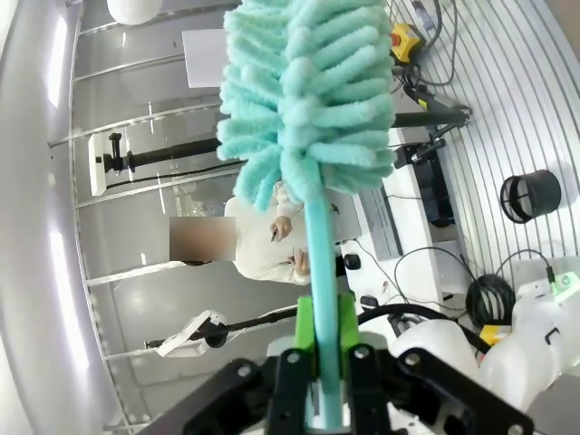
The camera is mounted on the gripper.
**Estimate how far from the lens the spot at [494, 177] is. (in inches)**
22.3

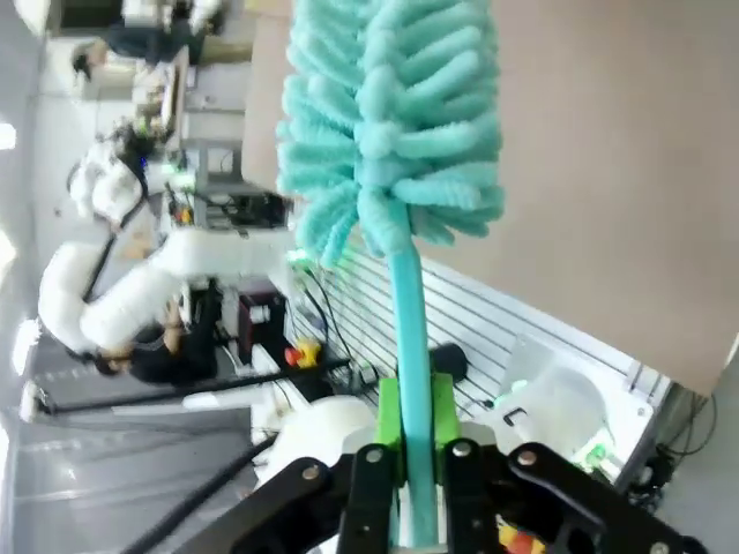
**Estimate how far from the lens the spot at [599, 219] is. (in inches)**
13.7

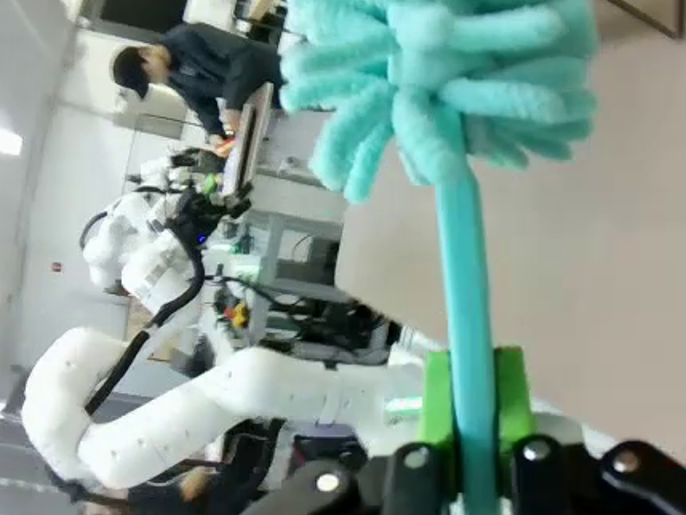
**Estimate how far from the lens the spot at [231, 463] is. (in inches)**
99.0

